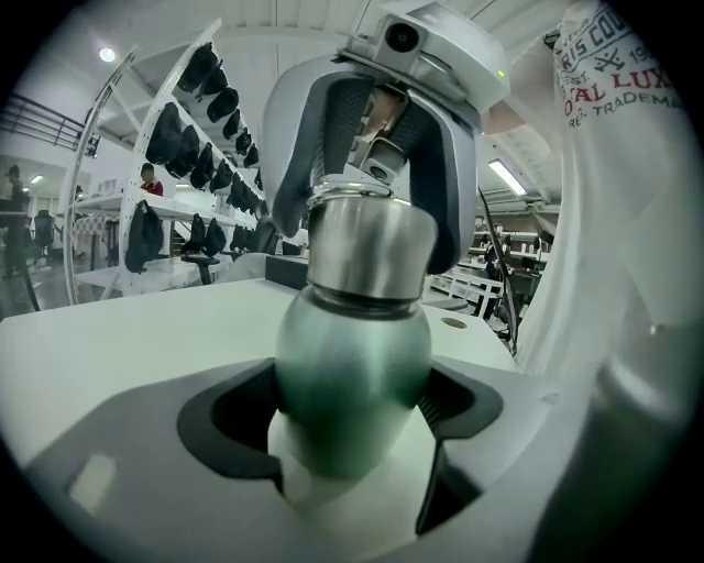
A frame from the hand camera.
[request] The brushed steel lid: how long? [centimetres] Reply in plain English.
[reply] 5.4cm, roughly.
[request] Camera-to-brushed steel lid range? [centimetres] Reply in plain English.
[reply] The depth is 6.2cm.
[request] How wide is the brushed steel lid, so I know how far to open the claw? [centimetres] Reply in plain English.
[reply] Just about 3.8cm.
